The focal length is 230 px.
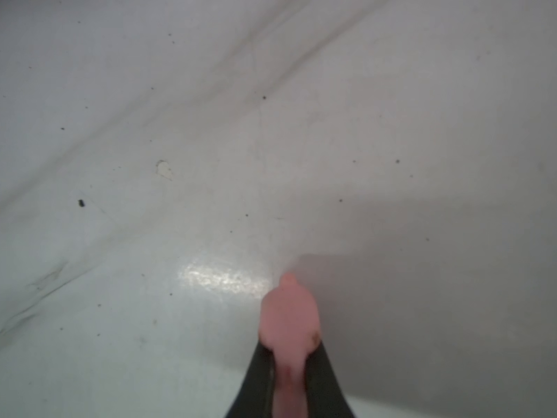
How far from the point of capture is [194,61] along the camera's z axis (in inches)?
4.13

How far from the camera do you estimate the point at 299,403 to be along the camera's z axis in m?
0.072

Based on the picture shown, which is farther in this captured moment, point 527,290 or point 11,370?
point 11,370

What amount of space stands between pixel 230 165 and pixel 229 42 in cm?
5.0

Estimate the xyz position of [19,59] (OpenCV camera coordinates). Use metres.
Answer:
(-0.139, -0.076, 0.127)

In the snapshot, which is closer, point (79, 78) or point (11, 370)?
point (79, 78)

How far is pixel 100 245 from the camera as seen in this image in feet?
0.414

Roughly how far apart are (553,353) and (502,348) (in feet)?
0.054

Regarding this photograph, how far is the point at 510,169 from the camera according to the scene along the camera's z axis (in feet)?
0.269

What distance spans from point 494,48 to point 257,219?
10.9 centimetres

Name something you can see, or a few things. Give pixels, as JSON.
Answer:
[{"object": "pink pig", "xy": [289, 308]}]

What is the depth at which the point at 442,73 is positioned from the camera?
8.4 cm

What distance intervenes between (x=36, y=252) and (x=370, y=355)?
0.181 m

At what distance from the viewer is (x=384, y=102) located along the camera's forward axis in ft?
0.293

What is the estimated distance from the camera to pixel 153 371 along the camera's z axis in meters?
0.126

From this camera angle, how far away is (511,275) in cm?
8.6

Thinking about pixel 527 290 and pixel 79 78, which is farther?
pixel 79 78

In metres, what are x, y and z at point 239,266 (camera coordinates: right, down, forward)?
(-0.018, 0.025, 0.110)
